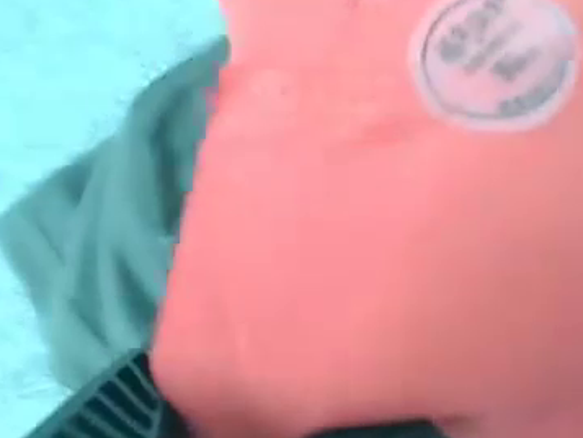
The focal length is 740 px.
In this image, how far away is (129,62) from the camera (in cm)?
30.4

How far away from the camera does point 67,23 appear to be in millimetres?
308

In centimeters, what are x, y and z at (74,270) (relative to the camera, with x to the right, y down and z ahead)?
(-8.5, 2.0, 28.7)

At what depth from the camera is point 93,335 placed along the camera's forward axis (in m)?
0.282

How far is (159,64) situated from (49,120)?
0.051 meters

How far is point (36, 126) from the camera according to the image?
0.303 meters

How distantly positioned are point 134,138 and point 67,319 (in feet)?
0.249

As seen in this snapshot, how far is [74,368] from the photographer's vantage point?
282mm

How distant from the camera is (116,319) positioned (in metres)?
0.279

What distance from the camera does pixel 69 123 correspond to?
0.302m

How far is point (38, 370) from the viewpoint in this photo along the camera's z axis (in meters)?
0.287

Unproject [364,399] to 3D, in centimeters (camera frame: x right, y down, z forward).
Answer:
(1.0, 2.4, 10.0)

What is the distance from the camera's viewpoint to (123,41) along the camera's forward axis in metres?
0.305

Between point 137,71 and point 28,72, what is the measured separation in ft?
0.152

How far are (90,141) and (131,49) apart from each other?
0.137 ft

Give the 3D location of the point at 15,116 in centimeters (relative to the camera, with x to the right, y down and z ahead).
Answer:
(-11.5, -4.2, 30.4)

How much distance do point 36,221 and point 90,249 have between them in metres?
0.028

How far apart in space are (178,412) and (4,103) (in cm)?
23.1
